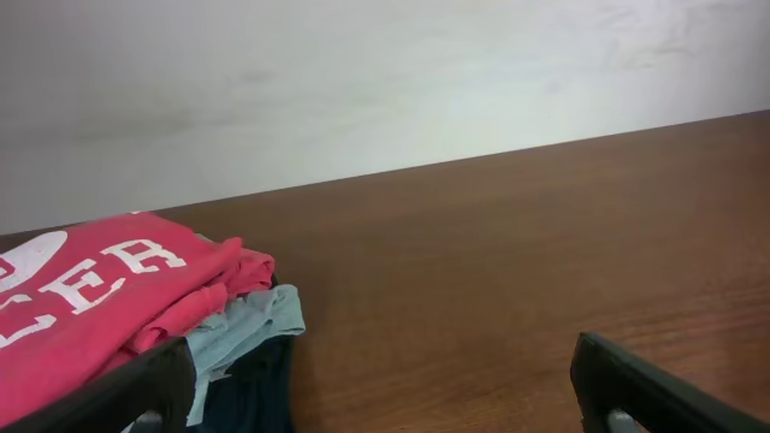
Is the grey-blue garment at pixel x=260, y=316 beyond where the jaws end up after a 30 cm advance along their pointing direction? nope
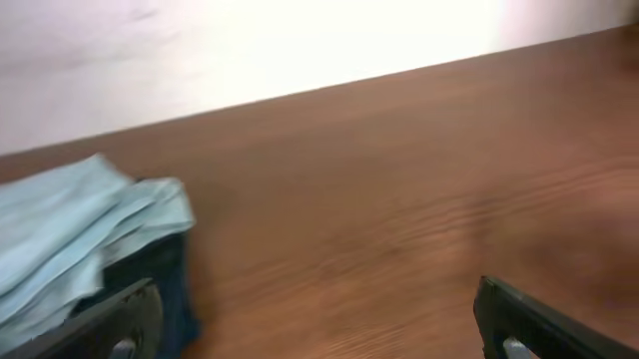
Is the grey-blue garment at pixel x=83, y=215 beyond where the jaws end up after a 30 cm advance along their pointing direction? nope
